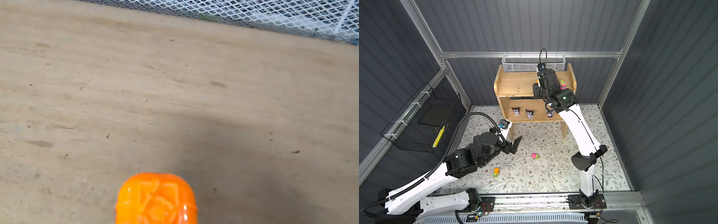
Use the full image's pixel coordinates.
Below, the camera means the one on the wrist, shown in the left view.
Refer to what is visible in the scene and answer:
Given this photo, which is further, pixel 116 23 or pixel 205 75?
pixel 116 23

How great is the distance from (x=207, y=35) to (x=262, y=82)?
49 mm

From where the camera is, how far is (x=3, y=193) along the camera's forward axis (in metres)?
0.121

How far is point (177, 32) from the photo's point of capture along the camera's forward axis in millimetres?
193

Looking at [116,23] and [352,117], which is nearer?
[352,117]

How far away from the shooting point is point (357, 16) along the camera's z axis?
236 millimetres

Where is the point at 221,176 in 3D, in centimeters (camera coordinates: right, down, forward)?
(1.8, 2.7, 13.3)

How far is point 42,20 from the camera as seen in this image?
0.194m

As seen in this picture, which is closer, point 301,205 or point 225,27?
point 301,205

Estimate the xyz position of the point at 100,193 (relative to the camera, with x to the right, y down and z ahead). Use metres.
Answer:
(-0.034, 0.033, 0.124)

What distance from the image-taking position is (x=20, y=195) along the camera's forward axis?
4.76 inches

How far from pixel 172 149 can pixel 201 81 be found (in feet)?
0.151

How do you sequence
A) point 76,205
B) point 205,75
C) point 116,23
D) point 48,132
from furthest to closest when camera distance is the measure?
point 116,23 → point 205,75 → point 48,132 → point 76,205

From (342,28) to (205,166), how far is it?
7.26 inches

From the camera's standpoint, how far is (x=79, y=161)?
13.2 cm

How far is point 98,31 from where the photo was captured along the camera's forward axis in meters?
0.189

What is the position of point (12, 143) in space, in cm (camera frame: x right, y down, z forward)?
(-8.1, 1.5, 13.5)

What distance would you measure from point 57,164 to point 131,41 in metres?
0.089

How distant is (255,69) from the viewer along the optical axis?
0.578 ft

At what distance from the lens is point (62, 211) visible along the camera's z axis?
0.388ft

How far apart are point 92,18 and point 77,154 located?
0.103 metres

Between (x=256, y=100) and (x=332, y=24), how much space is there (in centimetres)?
13.1

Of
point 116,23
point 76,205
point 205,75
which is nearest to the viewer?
point 76,205
